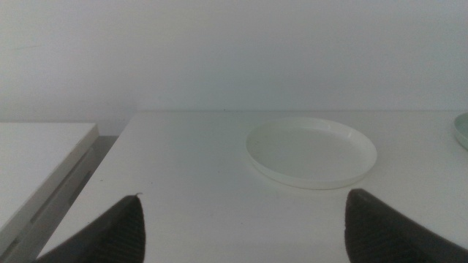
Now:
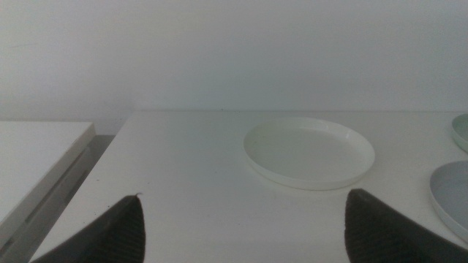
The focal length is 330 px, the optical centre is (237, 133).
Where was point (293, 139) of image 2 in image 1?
[295, 139]
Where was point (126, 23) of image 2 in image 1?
[129, 24]
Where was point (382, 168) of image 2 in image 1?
[383, 167]
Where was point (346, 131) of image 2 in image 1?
[348, 131]
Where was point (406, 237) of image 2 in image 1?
on the gripper
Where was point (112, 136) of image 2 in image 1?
[116, 137]
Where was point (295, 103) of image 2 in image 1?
[297, 103]
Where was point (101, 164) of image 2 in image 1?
[104, 165]
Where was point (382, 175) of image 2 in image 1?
[383, 175]
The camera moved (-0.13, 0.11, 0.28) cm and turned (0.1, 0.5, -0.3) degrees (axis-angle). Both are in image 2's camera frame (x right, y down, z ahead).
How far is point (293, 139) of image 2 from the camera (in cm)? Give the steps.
Same point in image 1: (295, 139)
Lens distortion: small
With the camera's turn undone = (295, 139) rotated by (-0.1, -0.5, 0.3) degrees = (292, 140)
Parallax in x = 292 - 293 = -1 px, too small to triangulate
Depth by eye ≈ 52.1 cm
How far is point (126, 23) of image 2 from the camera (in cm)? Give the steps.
Same point in image 1: (129, 24)
Lens distortion: small
With the camera's turn undone = (129, 24) rotated by (-0.1, -0.5, 0.3) degrees = (126, 24)
Parallax in y = 24 - 23 = 1 px, too small to triangulate
Depth by eye ≈ 56.5 cm
